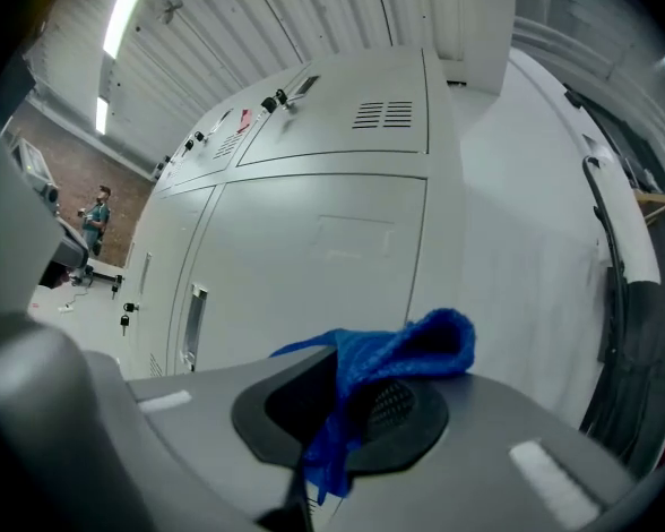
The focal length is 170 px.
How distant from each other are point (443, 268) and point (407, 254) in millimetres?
27

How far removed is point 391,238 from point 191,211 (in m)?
0.321

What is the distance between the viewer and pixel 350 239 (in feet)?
0.434

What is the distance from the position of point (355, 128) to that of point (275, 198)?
0.400 feet

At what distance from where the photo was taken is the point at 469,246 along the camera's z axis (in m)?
0.110

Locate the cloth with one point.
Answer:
(416, 345)

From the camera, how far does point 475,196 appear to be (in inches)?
4.50

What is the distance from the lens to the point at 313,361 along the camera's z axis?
0.274 feet

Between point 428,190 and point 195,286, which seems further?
point 195,286

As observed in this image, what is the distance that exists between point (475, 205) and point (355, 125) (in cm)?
15.8

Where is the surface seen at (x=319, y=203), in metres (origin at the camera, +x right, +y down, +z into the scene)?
(-0.012, -0.057, 0.151)

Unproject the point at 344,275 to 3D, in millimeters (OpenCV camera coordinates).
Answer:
(9, 7, 127)

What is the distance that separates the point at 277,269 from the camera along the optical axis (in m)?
0.149

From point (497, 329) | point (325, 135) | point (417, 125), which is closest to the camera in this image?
point (497, 329)

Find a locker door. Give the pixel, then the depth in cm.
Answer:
(320,260), 13.7 cm

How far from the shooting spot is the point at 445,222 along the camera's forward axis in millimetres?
110

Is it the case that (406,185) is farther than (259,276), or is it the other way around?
(259,276)

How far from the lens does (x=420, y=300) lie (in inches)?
4.12

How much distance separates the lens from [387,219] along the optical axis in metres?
0.126
